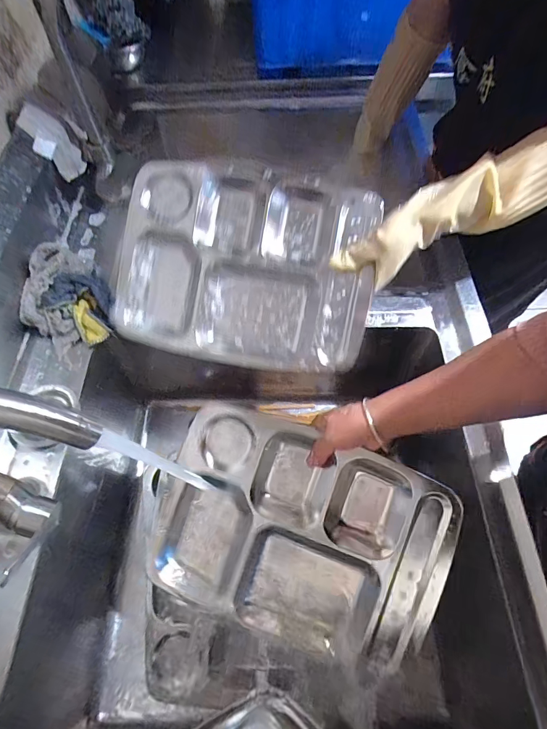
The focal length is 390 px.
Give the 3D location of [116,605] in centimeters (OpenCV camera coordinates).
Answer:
(-24.7, 38.2, 61.3)

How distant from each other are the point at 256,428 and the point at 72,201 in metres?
0.54

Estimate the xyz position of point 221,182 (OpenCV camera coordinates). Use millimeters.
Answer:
(-70, -247, 526)

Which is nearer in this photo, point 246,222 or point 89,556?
point 246,222

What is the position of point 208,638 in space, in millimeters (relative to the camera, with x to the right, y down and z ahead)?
(-92, 391, 554)

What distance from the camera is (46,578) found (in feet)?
1.91

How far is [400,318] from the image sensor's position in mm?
579

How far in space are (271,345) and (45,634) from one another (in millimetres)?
524

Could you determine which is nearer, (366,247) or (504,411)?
(504,411)

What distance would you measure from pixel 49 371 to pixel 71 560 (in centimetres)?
30.6

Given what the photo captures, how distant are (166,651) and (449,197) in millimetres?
719

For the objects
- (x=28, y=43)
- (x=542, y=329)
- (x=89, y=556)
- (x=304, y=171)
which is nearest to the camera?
(x=542, y=329)

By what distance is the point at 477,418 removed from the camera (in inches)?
15.92

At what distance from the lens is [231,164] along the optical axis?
3.330 ft

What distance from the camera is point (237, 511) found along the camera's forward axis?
0.50 metres

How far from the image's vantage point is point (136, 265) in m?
0.55

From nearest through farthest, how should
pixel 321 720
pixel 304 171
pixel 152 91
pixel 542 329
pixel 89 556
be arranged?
pixel 542 329 → pixel 321 720 → pixel 89 556 → pixel 152 91 → pixel 304 171

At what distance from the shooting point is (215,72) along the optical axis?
1.42 meters

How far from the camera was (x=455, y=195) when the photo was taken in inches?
18.58

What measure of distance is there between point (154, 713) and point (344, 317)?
0.61 metres

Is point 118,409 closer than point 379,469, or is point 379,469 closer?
point 379,469

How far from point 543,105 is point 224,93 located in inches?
24.67

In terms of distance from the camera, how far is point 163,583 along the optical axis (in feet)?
1.61
